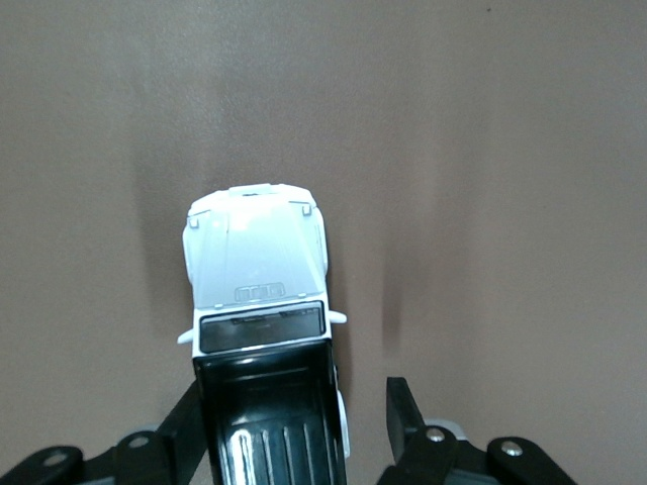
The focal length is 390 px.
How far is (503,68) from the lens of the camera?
0.171 m

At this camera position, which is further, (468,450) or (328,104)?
(328,104)

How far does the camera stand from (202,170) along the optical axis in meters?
0.162

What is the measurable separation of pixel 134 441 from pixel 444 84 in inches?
6.87

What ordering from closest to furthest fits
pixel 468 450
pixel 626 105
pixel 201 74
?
1. pixel 468 450
2. pixel 201 74
3. pixel 626 105

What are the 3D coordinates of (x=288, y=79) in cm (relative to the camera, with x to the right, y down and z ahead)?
(-1.6, -7.0, 16.2)

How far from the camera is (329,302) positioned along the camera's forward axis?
17.4 centimetres

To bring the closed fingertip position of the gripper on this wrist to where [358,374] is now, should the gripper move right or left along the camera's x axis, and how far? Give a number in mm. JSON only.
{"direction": "right", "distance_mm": 25}

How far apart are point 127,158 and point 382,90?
4.30 inches

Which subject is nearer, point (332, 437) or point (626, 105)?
point (332, 437)

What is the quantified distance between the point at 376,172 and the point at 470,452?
110mm

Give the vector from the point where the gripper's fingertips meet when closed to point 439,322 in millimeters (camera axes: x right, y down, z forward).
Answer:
(62, -27, 16)

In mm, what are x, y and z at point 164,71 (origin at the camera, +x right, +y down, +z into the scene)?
(-65, -71, 156)

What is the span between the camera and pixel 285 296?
13.5 centimetres

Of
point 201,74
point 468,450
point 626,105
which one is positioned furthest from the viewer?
point 626,105

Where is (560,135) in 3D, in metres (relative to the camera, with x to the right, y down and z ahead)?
(0.107, -0.051, 0.178)

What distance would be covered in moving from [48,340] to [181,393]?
59 millimetres

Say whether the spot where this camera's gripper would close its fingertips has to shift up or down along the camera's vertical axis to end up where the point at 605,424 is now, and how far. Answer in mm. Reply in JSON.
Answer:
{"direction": "down", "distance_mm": 28}

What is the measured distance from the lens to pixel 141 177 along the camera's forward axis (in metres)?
0.159

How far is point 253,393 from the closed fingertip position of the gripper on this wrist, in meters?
0.043

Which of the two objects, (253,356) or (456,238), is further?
(456,238)

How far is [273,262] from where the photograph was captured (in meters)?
0.137

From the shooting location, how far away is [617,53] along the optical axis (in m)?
0.176

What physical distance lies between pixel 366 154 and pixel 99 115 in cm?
10.9

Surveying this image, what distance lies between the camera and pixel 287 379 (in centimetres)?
12.7

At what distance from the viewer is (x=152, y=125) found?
0.158m

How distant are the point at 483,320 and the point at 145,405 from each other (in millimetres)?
157
